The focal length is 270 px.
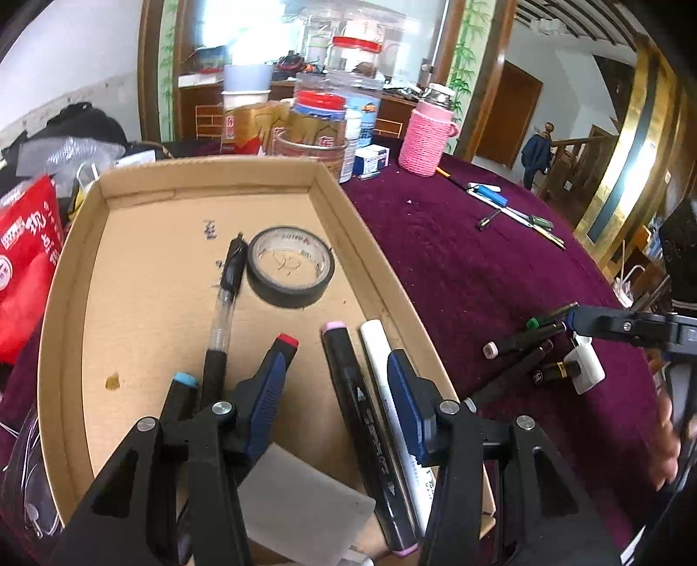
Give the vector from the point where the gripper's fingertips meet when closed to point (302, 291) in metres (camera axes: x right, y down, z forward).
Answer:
(-0.019, -0.032, 0.028)

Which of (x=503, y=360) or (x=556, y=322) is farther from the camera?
(x=556, y=322)

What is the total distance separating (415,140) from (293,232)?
0.37 metres

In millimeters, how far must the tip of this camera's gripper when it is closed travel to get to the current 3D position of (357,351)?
36

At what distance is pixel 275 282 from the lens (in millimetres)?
157

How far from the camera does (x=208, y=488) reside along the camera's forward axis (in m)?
0.04

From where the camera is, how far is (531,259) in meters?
0.34

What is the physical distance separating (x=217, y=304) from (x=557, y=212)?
3438 mm

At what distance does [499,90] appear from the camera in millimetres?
2923

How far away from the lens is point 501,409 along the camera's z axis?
168 millimetres

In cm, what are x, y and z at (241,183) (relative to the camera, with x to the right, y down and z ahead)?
(-8.2, -9.1, 21.6)

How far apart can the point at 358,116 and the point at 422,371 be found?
33.8 cm

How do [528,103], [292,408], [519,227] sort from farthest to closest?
[528,103] → [519,227] → [292,408]

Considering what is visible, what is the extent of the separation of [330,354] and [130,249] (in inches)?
6.48

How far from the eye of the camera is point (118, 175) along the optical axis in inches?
6.14

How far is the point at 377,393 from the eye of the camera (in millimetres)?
141

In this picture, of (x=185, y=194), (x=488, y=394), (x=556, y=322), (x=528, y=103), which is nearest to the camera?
(x=488, y=394)

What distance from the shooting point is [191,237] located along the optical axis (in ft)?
0.59

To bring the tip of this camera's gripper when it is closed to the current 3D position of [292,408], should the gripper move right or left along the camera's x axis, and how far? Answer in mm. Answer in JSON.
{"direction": "left", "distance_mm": 22}

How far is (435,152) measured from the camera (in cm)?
43.1

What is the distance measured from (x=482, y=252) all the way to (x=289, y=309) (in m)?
0.28

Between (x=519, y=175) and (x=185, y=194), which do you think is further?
(x=519, y=175)

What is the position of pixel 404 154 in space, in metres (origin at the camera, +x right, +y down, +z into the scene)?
(0.133, -0.251, 0.457)

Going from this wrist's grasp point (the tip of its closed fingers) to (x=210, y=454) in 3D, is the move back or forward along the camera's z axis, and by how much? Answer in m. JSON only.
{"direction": "back", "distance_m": 0.076}

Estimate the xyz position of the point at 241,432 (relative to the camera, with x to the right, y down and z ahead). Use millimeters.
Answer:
(-27, 43, 67)

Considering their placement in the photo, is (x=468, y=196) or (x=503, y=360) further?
(x=468, y=196)

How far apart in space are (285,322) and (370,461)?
0.10 metres
